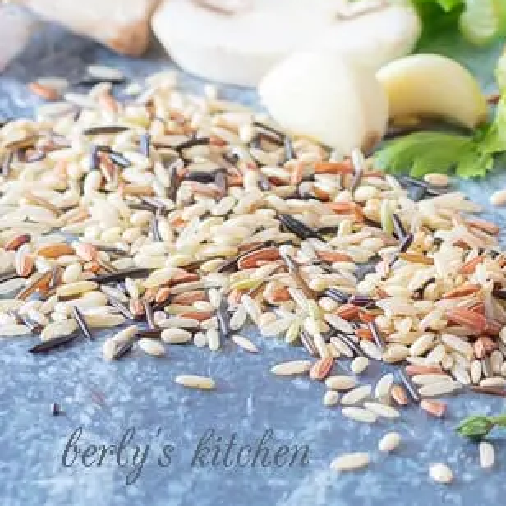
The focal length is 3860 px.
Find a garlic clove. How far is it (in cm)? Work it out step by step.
Pixel: (326, 101)
Edges: (263, 78), (388, 122)
Size in pixels = sqrt((388 - 263)^2 + (122 - 78)^2) = 133 px
Physical size: about 2.7 cm
Distance from the camera = focal length * physical size / size in pixels = 3860 * 2.7 / 133 = 78.4 cm
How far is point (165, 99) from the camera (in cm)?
81.2
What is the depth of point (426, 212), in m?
0.77
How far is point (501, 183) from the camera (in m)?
0.79
